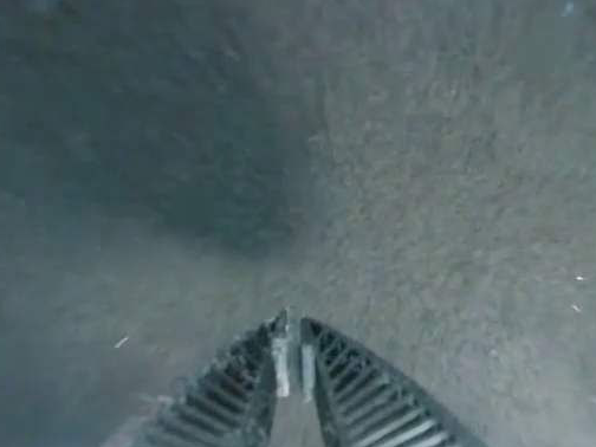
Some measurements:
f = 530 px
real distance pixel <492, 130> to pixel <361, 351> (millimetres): 76
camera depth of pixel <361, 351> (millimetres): 110
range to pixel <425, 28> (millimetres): 143
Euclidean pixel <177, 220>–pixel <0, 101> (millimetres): 54
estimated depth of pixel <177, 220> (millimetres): 150
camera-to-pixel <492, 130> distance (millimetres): 147
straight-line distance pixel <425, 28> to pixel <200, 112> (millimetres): 64
